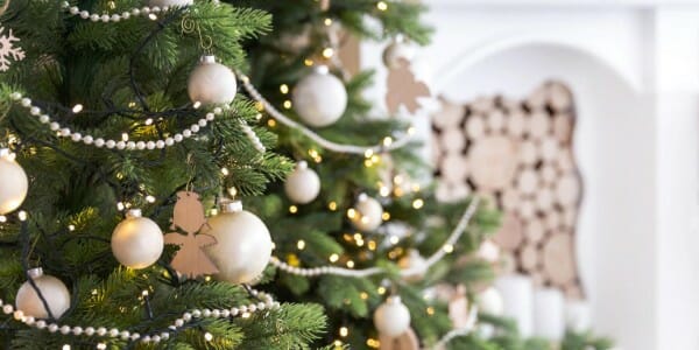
Prompt: The matte white bauble located at (239, 244) is how far from the camera?
Response: approx. 1.46 m

Prompt: What's the z-distance of pixel (228, 117) from the camera?
Response: approx. 1.48 m

Prompt: What distance separates pixel (241, 235) from the camera?
Response: approx. 1.47 m

Prompt: distance camera pixel (191, 54)
Response: approx. 1.54 m

